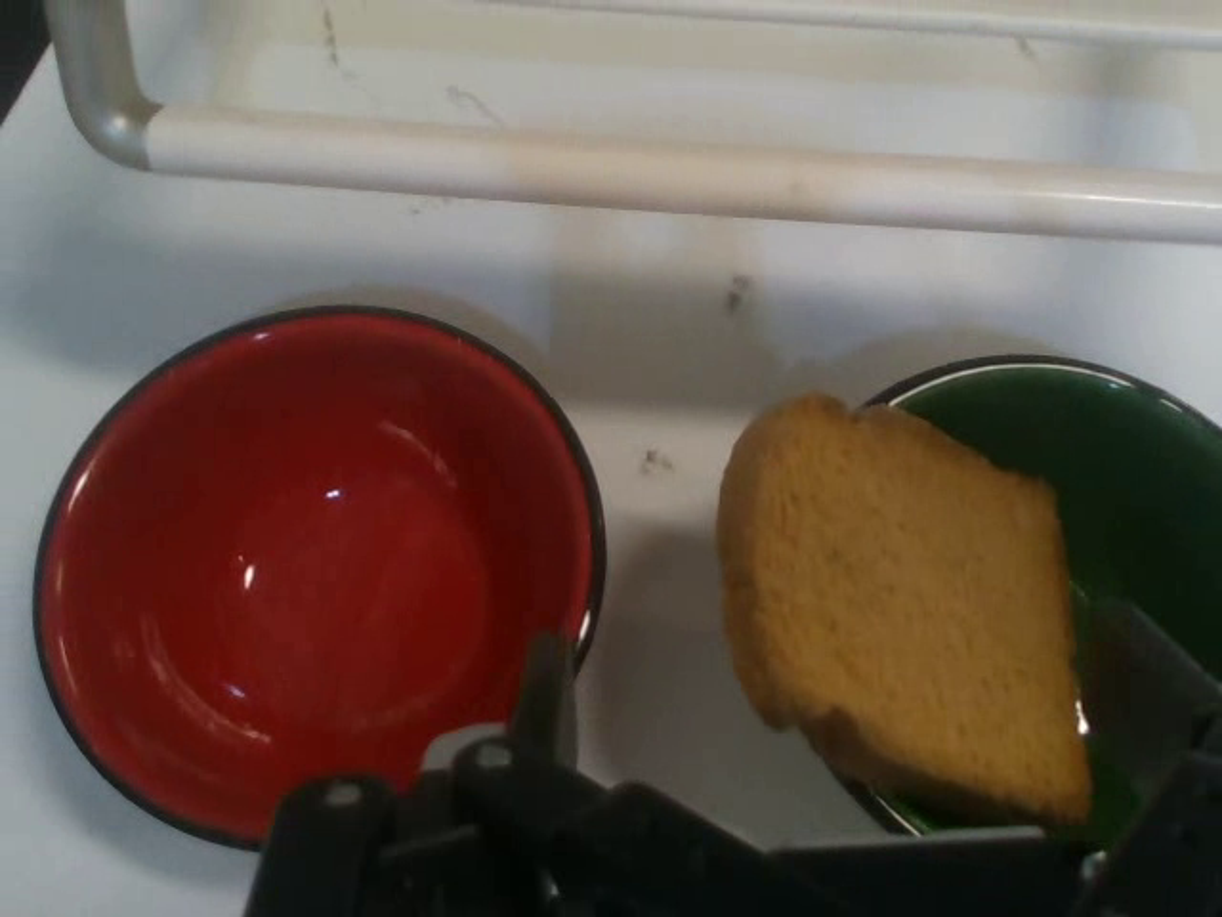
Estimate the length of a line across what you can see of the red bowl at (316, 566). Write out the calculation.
Real span ≈ 15.5 cm
Edges: (56, 702), (559, 412)
Span in the image = √((559 − 56)² + (702 − 412)²) = 581 px
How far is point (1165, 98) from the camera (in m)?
0.458
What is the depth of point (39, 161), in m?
0.435
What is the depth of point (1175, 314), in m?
0.422
